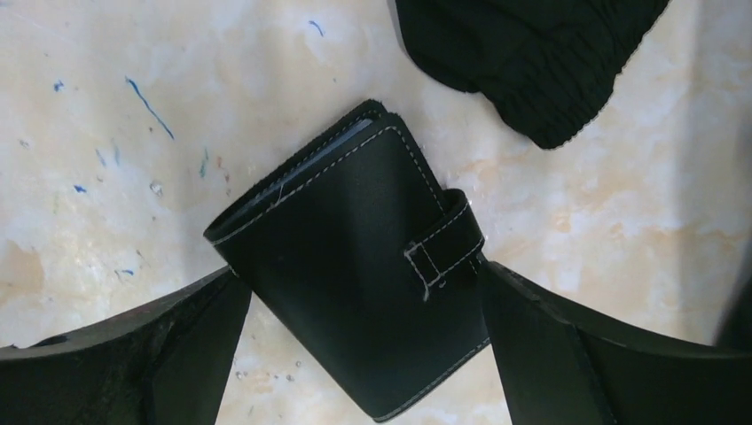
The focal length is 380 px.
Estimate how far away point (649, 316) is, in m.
0.19
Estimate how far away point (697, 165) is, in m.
0.17
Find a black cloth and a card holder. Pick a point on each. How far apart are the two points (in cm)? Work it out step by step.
Black cloth: pixel (536, 52), depth ≈ 12.6 cm
Card holder: pixel (348, 239), depth ≈ 12.8 cm
Difference across the image ≈ 8.8 cm
Depth difference = 12.8 - 12.6 = 0.2 cm
Total distance = sqrt(difference across the image^2 + depth difference^2) = sqrt(8.8^2 + 0.2^2) = 8.8 cm
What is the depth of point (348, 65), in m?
0.14
